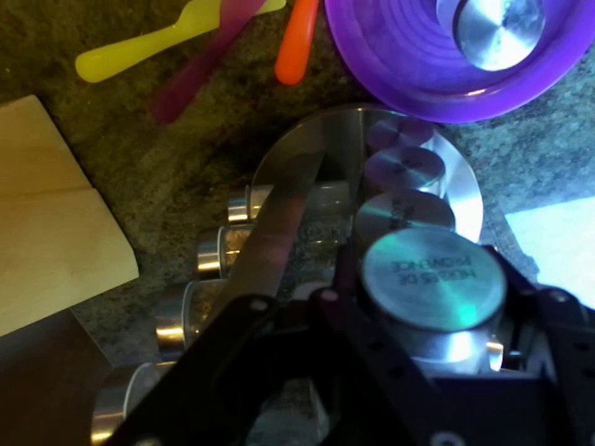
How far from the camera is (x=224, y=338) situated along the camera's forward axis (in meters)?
0.10

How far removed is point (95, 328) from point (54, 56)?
303 millimetres

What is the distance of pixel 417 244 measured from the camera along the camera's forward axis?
0.15 m

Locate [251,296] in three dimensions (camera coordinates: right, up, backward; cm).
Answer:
(-1.2, -1.9, -12.1)

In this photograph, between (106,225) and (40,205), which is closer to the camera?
(40,205)

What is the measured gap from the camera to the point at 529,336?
11.2 cm

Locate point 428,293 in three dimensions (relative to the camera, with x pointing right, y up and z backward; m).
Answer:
(0.038, -0.020, -0.129)

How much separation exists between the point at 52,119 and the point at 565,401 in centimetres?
42.9

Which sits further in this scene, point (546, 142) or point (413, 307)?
point (546, 142)

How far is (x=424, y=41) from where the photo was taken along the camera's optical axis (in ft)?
1.05

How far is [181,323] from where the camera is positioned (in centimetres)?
22.3

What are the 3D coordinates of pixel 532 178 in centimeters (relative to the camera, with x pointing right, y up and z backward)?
(19.5, 3.7, -36.5)

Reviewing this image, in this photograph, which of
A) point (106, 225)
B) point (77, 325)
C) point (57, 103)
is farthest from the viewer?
point (77, 325)

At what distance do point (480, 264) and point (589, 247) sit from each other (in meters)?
0.33

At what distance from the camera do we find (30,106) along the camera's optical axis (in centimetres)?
37.8

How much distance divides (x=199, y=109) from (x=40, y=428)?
35.1cm

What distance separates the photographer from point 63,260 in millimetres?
369

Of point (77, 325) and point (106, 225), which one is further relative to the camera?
point (77, 325)

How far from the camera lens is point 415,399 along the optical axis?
0.08m

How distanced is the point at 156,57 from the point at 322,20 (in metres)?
0.13

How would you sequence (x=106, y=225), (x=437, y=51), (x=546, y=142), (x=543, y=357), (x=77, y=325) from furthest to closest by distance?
(x=77, y=325) > (x=106, y=225) > (x=546, y=142) > (x=437, y=51) > (x=543, y=357)

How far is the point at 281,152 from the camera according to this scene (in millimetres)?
360

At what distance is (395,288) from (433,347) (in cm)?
2.0
